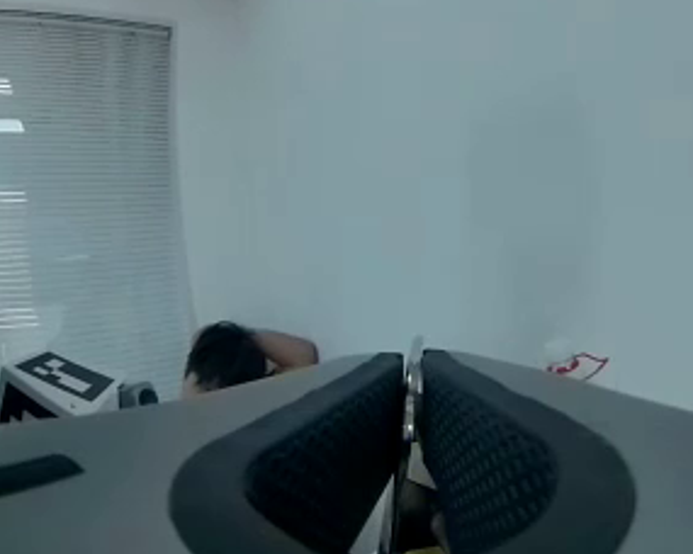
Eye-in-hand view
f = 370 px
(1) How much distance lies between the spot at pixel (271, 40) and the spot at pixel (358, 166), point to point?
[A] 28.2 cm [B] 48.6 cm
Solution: [B] 48.6 cm
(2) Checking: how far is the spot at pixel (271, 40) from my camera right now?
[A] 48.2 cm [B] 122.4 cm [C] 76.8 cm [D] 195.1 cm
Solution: [C] 76.8 cm
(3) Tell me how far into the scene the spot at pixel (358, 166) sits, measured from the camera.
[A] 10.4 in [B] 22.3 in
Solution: [B] 22.3 in
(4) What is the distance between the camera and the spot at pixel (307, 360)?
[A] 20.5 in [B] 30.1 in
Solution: [B] 30.1 in
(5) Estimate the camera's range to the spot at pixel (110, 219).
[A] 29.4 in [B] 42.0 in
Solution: [B] 42.0 in
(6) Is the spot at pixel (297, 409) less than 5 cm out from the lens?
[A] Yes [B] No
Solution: [B] No
